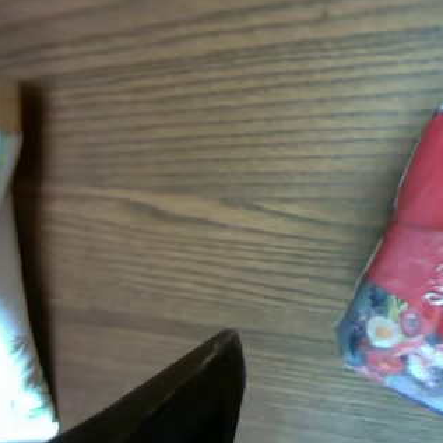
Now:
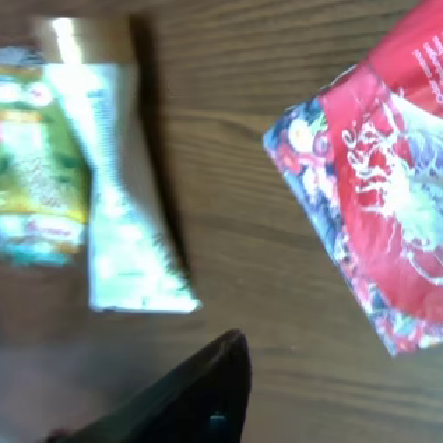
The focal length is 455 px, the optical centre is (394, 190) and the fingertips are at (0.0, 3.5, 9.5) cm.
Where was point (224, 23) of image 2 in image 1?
[140, 97]
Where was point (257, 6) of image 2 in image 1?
[183, 83]
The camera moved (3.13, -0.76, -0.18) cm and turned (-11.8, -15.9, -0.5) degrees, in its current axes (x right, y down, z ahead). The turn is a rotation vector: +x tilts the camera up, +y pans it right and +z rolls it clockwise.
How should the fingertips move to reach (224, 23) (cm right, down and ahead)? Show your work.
Match in image 1: (140, 97)
Lens distortion: small
Without the rotation = (140, 97) rotated by (11.8, 15.9, 0.5) degrees = (278, 8)
Parallax in x = 278 - 224 = 54 px
Pixels from centre = 278 - 394 = -116 px
Depth = (focal length * move right - pixels from centre * move ahead) / parallax = (455 * 3.13 - (-116) * (-0.18)) / 54 = (1424.15 - 20.88) / 54 = 1403.27 / 54 = 26.0 cm
Right of the camera = (x - centre x) * depth / focal length = (224 - 394) * 26.0 / 455 = -9.7 cm
Down from the camera = (y - centre y) * depth / focal length = (23 - 190) * 26.0 / 455 = -9.5 cm
Offset = (right, down, depth) - fingertips = (-9.7, -9.5, 26.0) - (0.0, 3.5, 9.5) = (-9.7, -13.0, 16.5) cm
Between the fingers? no
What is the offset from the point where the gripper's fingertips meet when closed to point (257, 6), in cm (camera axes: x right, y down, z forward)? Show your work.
Match in image 1: (183, 83)
Lens distortion: small
Without the rotation = (183, 83) rotated by (11.8, 15.9, 0.5) degrees = (315, -10)
Parallax in x = 315 - 257 = 58 px
Pixels from centre = 315 - 394 = -79 px
Depth = (focal length * move right - pixels from centre * move ahead) / parallax = (455 * 3.13 - (-79) * (-0.18)) / 58 = (1424.15 - 14.22) / 58 = 1409.93 / 58 = 24.3 cm
Right of the camera = (x - centre x) * depth / focal length = (257 - 394) * 24.3 / 455 = -7.3 cm
Down from the camera = (y - centre y) * depth / focal length = (6 - 190) * 24.3 / 455 = -9.8 cm
Offset = (right, down, depth) - fingertips = (-7.3, -9.8, 24.3) - (0.0, 3.5, 9.5) = (-7.3, -13.3, 14.8) cm
Between the fingers? no
